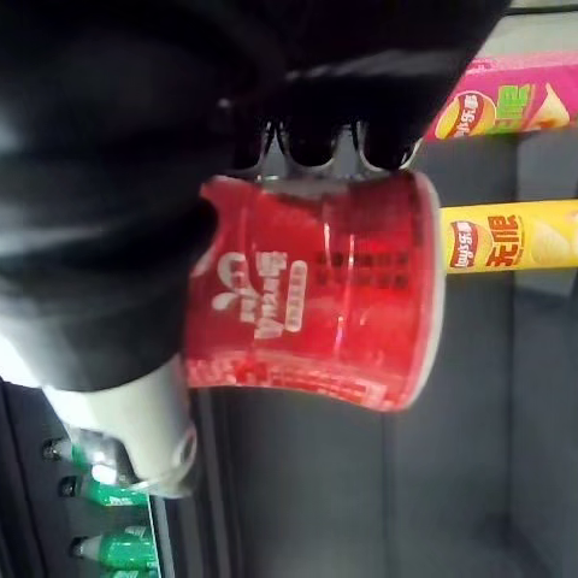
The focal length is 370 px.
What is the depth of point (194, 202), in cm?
6.2
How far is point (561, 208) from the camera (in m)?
0.354
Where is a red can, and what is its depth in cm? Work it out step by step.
Location: (317, 285)
Endpoints: (307, 392), (327, 182)
Apparent size = sqrt((327 - 307)^2 + (392 - 182)^2) = 211 px
Actual size: about 5.4 cm
Depth = focal length * actual size / apparent size = 370 * 5.4 / 211 = 9.5 cm
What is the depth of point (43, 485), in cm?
64.5
